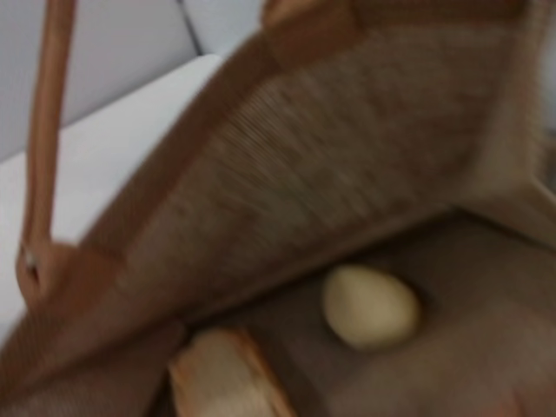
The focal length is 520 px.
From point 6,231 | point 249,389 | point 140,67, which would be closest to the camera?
point 249,389

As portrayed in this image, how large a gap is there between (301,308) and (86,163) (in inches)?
17.63

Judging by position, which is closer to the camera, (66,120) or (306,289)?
(306,289)

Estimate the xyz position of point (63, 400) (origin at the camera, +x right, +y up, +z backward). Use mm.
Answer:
(-127, -110, -307)

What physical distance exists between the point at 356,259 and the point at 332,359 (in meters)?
0.074

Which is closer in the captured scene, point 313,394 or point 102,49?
point 313,394

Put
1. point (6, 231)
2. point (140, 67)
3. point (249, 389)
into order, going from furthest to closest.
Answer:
point (140, 67) > point (6, 231) > point (249, 389)

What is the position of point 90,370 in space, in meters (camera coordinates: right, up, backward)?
(-0.117, -0.098, -0.322)

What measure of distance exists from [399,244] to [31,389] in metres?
0.247

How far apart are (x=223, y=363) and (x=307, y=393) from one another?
0.053 m

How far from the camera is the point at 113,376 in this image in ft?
1.070

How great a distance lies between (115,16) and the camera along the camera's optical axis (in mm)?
813

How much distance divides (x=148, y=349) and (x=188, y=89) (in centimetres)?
53.0

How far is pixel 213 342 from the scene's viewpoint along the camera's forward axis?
1.104 ft

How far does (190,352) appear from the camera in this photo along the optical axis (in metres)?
0.337

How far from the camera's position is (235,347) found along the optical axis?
0.329 m

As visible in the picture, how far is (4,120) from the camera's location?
777mm

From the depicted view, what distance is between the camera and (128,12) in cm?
82.3

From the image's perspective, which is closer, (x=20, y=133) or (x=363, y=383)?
(x=363, y=383)

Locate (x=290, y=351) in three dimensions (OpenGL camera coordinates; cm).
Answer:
(0.4, -9.2, -34.1)

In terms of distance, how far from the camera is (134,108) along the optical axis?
31.35 inches

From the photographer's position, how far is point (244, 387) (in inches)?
12.05
